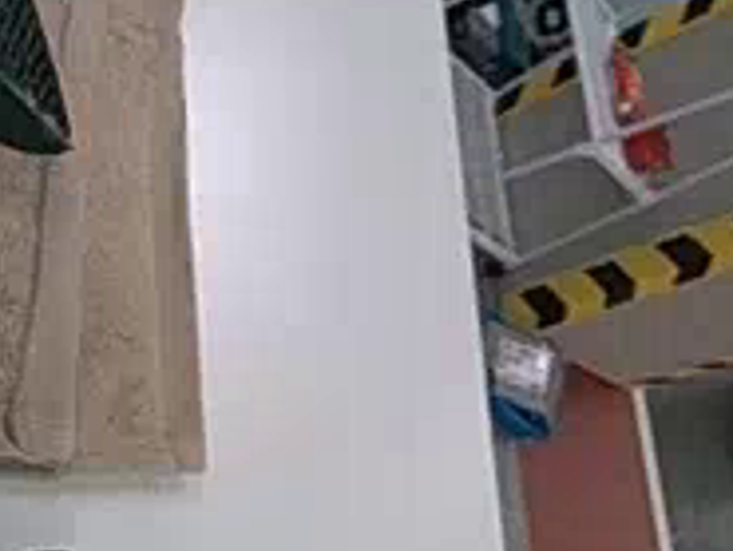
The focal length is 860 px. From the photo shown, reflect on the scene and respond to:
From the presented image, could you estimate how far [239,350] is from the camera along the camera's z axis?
289 mm

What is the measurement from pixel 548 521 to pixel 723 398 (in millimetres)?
2032

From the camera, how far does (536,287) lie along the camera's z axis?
2.21 meters

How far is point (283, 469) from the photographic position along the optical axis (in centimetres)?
28.5

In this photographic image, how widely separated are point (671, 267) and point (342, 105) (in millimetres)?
1793

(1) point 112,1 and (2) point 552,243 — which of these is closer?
(1) point 112,1

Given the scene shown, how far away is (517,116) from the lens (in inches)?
95.58

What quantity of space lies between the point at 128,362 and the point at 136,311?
0.02 metres

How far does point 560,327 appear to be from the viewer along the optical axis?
2257 millimetres

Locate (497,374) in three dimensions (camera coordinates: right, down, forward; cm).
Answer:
(30.5, 23.3, 197.5)

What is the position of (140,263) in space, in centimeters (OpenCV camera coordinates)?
(-6.7, -0.3, 26.1)

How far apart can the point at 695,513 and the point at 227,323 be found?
315.7 cm

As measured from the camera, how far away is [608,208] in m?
2.14

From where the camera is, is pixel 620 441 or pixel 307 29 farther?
pixel 620 441

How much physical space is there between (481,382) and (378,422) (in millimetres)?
85

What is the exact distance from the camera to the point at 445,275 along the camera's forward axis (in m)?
0.41

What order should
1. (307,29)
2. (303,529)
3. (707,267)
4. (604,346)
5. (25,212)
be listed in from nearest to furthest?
1. (25,212)
2. (303,529)
3. (307,29)
4. (707,267)
5. (604,346)

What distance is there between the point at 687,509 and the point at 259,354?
10.029ft

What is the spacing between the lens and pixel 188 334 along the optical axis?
0.869ft

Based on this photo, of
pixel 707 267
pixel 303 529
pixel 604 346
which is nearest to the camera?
pixel 303 529

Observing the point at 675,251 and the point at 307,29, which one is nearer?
the point at 307,29

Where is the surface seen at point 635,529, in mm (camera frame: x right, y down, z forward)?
(824, 776, 2536)

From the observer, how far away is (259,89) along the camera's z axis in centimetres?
34.6
